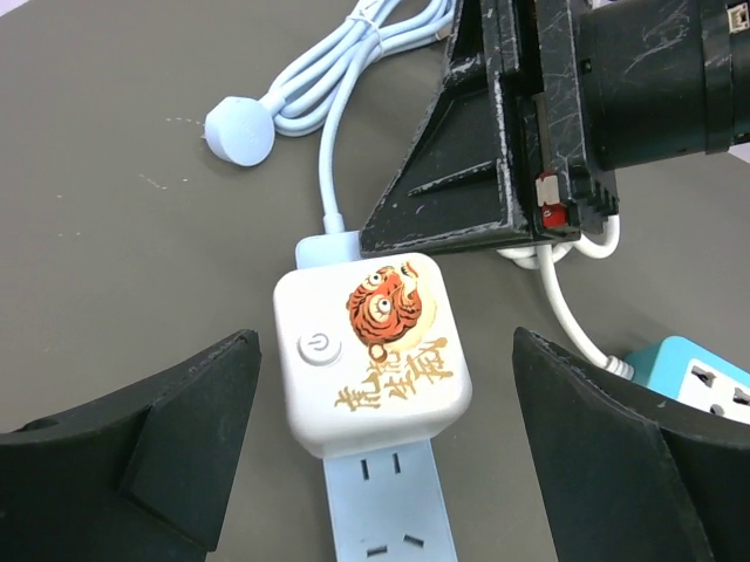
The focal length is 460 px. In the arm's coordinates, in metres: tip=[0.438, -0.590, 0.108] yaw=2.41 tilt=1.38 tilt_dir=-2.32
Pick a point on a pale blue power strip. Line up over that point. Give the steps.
Pale blue power strip: pixel (389, 520)
Going straight down, the gripper lands at: (383, 340)
Gap right in the image: about 0.006 m
Gap up in the image: about -0.051 m
Image right, in the arm's axes = (cos(yaw), sin(yaw)) = (cos(2.41), sin(2.41)) = (-0.744, 0.668)
Image up, in the arm's axes = (-sin(yaw), cos(yaw)) = (-0.668, -0.744)
Move = gap right * image right + gap up * image up = 0.006 * (-0.744, 0.668) + (-0.051) * (-0.668, -0.744) = (0.030, 0.042) m
New position = tip + move = (0.438, -0.590) + (0.030, 0.042) = (0.468, -0.548) m
Length of the move = sqrt(0.030^2 + 0.042^2) = 0.052 m
Already lined up (within 0.02 m)? 0.052 >= 0.02, so no
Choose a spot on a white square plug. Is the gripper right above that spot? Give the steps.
White square plug: pixel (373, 355)
Going straight down, the gripper lands at: (383, 340)
Gap right in the image: about -0.003 m
Gap up in the image: about -0.008 m
Image right, in the arm's axes = (cos(yaw), sin(yaw)) = (cos(2.41), sin(2.41)) = (-0.744, 0.668)
Image up, in the arm's axes = (-sin(yaw), cos(yaw)) = (-0.668, -0.744)
Move = gap right * image right + gap up * image up = -0.003 * (-0.744, 0.668) + (-0.008) * (-0.668, -0.744) = (0.008, 0.004) m
New position = tip + move = (0.438, -0.590) + (0.008, 0.004) = (0.446, -0.586) m
Length of the move = sqrt(0.008^2 + 0.004^2) = 0.009 m
Lined up (within 0.02 m)? 0.009 < 0.02, so yes
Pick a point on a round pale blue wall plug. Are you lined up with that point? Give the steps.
Round pale blue wall plug: pixel (240, 131)
Going straight down, the gripper lands at: (383, 340)
Gap right in the image: about -0.075 m
Gap up in the image: about 0.138 m
Image right, in the arm's axes = (cos(yaw), sin(yaw)) = (cos(2.41), sin(2.41)) = (-0.744, 0.668)
Image up, in the arm's axes = (-sin(yaw), cos(yaw)) = (-0.668, -0.744)
Move = gap right * image right + gap up * image up = -0.075 * (-0.744, 0.668) + 0.138 * (-0.668, -0.744) = (-0.036, -0.153) m
New position = tip + move = (0.438, -0.590) + (-0.036, -0.153) = (0.402, -0.743) m
Length of the move = sqrt((-0.036)^2 + (-0.153)^2) = 0.157 m
Lined up (within 0.02 m)? 0.157 >= 0.02, so no
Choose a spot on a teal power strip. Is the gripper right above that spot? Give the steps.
Teal power strip: pixel (703, 392)
Going straight down, the gripper lands at: (383, 340)
Gap right in the image: about 0.145 m
Gap up in the image: about -0.001 m
Image right, in the arm's axes = (cos(yaw), sin(yaw)) = (cos(2.41), sin(2.41)) = (-0.744, 0.668)
Image up, in the arm's axes = (-sin(yaw), cos(yaw)) = (-0.668, -0.744)
Move = gap right * image right + gap up * image up = 0.145 * (-0.744, 0.668) + (-0.001) * (-0.668, -0.744) = (-0.107, 0.098) m
New position = tip + move = (0.438, -0.590) + (-0.107, 0.098) = (0.331, -0.492) m
Length of the move = sqrt((-0.107)^2 + 0.098^2) = 0.145 m
Lined up (within 0.02 m)? 0.145 >= 0.02, so no
